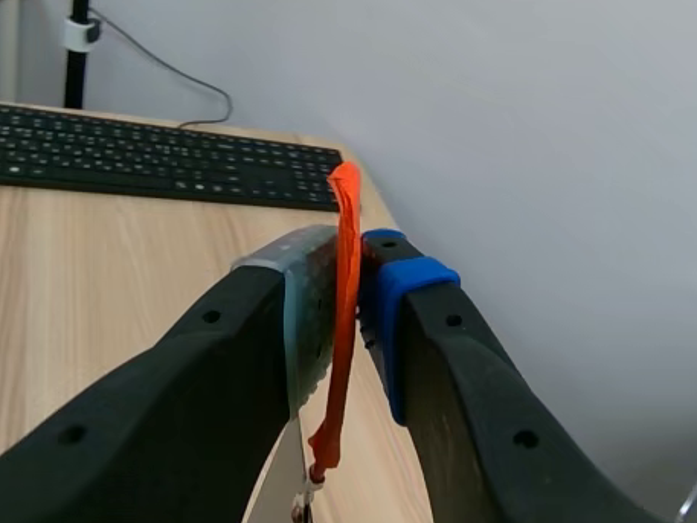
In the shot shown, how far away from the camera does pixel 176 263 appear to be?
1.884 feet

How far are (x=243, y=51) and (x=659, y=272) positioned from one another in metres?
0.642

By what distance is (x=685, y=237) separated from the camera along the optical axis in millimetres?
724

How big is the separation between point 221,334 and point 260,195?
0.597 m

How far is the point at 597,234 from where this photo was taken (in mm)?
768

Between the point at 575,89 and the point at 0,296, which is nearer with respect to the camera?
the point at 0,296

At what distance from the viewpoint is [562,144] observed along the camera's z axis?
0.727 meters

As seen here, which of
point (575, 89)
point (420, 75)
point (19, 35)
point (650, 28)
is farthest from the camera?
point (19, 35)

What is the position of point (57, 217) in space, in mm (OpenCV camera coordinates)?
(-265, -41, 571)

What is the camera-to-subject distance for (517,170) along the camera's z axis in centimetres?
76.5

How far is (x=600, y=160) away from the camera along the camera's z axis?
2.359ft

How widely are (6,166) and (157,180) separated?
0.432 feet

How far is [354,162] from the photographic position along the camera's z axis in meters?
0.814

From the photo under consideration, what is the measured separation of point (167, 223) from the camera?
60.9cm

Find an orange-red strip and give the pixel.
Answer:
(340, 334)

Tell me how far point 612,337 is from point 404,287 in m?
0.831

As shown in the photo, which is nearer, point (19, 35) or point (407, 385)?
point (407, 385)

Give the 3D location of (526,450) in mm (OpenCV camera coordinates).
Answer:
(19, 20, 63)
